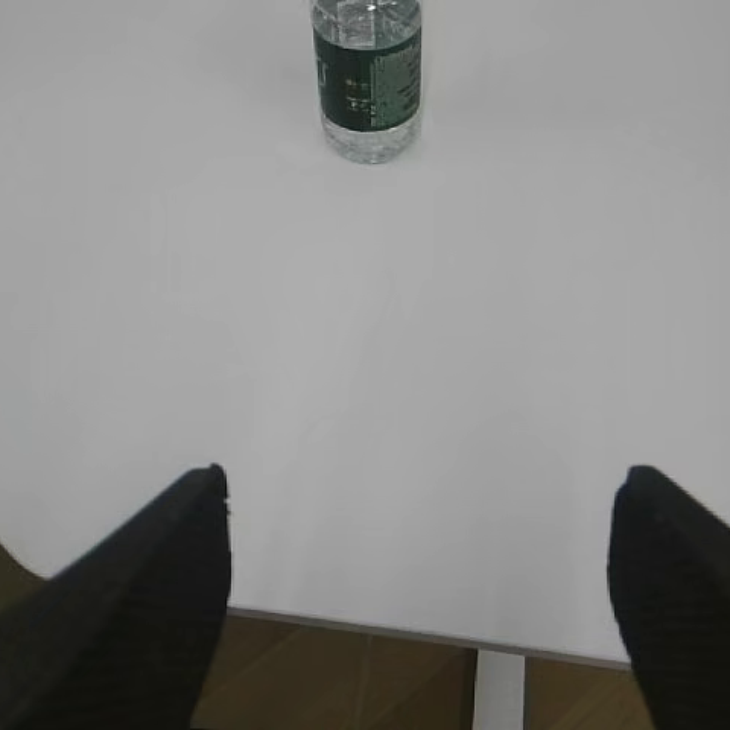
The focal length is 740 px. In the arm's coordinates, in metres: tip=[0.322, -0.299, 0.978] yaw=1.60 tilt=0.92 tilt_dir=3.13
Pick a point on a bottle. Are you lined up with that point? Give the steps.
Bottle: pixel (365, 38)
Going straight down, the gripper lands at: (382, 643)
Gap right in the picture ~ -0.012 m
Gap up in the picture ~ 0.282 m
Picture right, in the arm's axes = (cos(yaw), sin(yaw)) = (cos(1.60), sin(1.60)) = (-0.029, 1.000)
Picture up, in the arm's axes = (-sin(yaw), cos(yaw)) = (-1.000, -0.029)
Move = gap right * picture right + gap up * picture up = -0.012 * (-0.029, 1.000) + 0.282 * (-1.000, -0.029) = (-0.282, -0.020) m
New position = tip + move = (0.322, -0.299) + (-0.282, -0.020) = (0.040, -0.319) m
Distance to move = sqrt((-0.282)**2 + (-0.020)**2) = 0.283 m
Lined up (within 0.02 m)? 0.283 >= 0.02, so no
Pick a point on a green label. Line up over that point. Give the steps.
Green label: pixel (368, 87)
Going straight down, the gripper lands at: (382, 643)
Gap right in the picture ~ -0.010 m
Gap up in the picture ~ 0.277 m
Picture right, in the arm's axes = (cos(yaw), sin(yaw)) = (cos(1.60), sin(1.60)) = (-0.029, 1.000)
Picture up, in the arm's axes = (-sin(yaw), cos(yaw)) = (-1.000, -0.029)
Move = gap right * picture right + gap up * picture up = -0.010 * (-0.029, 1.000) + 0.277 * (-1.000, -0.029) = (-0.277, -0.018) m
New position = tip + move = (0.322, -0.299) + (-0.277, -0.018) = (0.045, -0.317) m
Distance to move = sqrt((-0.277)**2 + (-0.018)**2) = 0.278 m
Lined up already (within 0.02 m)? 0.278 >= 0.02, so no
